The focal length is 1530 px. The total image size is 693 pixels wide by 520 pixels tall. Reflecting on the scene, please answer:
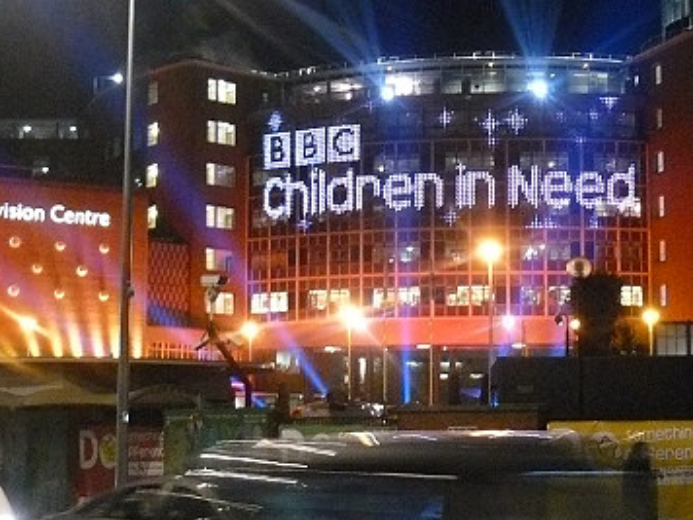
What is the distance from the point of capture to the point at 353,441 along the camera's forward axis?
350 inches

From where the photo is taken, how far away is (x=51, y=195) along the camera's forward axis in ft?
249

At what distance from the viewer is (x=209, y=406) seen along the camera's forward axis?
112 ft

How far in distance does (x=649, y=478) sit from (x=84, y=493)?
75.3ft

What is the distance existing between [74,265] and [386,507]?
69223 mm

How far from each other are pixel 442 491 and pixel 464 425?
20.7 meters

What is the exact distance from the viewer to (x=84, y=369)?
5878 cm

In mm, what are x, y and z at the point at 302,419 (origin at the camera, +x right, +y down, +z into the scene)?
(-807, 2954, 28439)

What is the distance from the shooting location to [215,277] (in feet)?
96.6

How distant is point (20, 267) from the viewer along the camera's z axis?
243ft

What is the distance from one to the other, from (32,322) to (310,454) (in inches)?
2653

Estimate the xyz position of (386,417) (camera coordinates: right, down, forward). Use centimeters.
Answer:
(80, 315, 3060)

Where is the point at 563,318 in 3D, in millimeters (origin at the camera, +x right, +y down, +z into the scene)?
(6966, 1872, 48926)

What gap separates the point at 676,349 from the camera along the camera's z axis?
1500 inches

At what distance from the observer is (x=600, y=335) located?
3694cm

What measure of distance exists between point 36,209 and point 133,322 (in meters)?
7.61

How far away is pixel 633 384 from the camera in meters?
33.0

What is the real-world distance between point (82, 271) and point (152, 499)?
2607 inches
